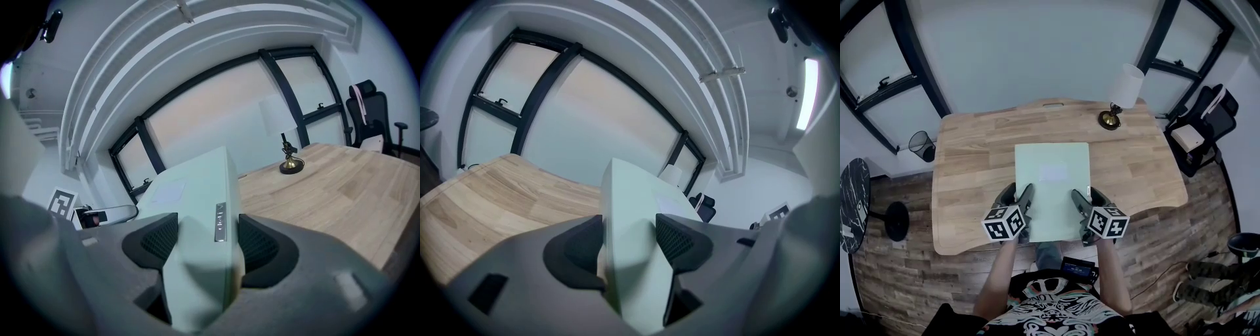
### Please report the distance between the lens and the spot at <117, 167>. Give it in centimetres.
The spot at <117, 167> is at a depth of 133.7cm.

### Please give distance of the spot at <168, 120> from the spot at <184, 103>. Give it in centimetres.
In the real scene, the spot at <168, 120> and the spot at <184, 103> are separated by 26.8cm, point to point.

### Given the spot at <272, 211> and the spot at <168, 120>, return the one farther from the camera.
Between the spot at <168, 120> and the spot at <272, 211>, the one that lies farther from the camera is the spot at <168, 120>.

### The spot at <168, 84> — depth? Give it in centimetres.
Seen from the camera, the spot at <168, 84> lies at a depth of 77.2cm.

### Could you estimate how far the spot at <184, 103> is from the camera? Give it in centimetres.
The distance between the lens and the spot at <184, 103> is 95.0cm.

